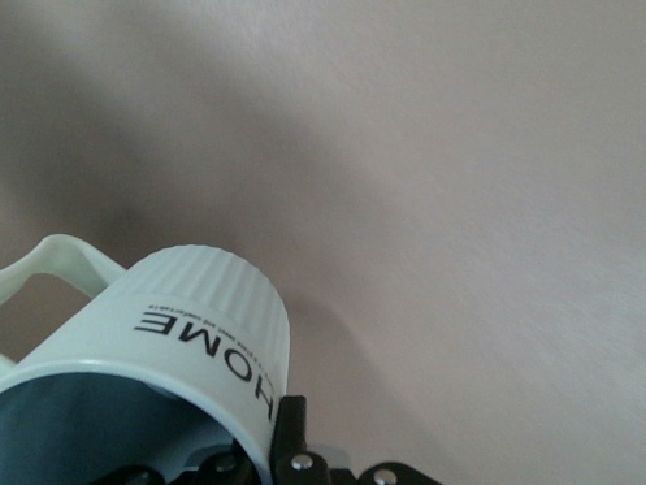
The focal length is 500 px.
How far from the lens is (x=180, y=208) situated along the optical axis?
270mm

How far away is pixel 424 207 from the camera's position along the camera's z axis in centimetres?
25.5

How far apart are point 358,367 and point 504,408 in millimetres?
77

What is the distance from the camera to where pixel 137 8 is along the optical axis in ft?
0.865

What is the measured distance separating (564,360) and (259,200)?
17.4 centimetres

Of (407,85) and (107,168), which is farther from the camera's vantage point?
(107,168)

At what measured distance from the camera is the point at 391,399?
265 mm

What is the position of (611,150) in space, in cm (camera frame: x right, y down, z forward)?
(13.7, -4.4, 24.1)

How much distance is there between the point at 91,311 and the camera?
142 millimetres

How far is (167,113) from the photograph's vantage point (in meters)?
0.266

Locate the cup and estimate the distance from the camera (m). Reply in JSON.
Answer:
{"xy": [189, 315], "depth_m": 0.142}

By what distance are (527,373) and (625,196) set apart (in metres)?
0.098

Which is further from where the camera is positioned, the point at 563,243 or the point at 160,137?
the point at 160,137

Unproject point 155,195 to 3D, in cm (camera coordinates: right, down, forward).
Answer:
(-9.1, -2.5, 27.1)

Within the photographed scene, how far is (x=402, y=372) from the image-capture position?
0.263 m

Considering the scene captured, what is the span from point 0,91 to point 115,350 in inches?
9.21

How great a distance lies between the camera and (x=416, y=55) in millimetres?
247

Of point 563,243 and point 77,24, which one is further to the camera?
point 77,24
